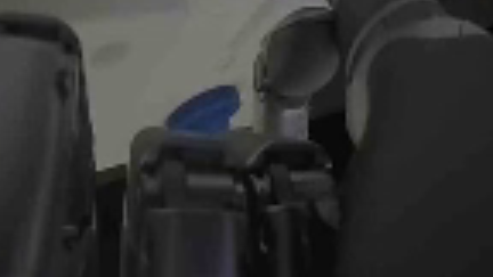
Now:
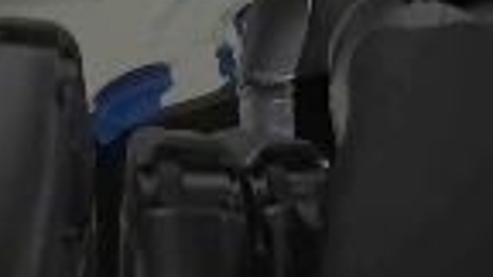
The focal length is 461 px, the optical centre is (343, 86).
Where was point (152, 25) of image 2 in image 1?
[227, 43]
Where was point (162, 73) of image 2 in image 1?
[232, 95]
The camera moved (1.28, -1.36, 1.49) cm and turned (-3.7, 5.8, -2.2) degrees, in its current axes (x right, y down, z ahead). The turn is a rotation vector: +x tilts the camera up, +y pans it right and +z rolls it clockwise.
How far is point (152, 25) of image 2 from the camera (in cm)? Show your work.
Match in image 1: (227, 43)
Lens distortion: too large to triangulate
Estimated depth ≈ 24.8 cm
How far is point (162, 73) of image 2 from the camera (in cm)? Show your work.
Match in image 1: (232, 95)
Lens distortion: too large to triangulate
Estimated depth ≈ 31.1 cm
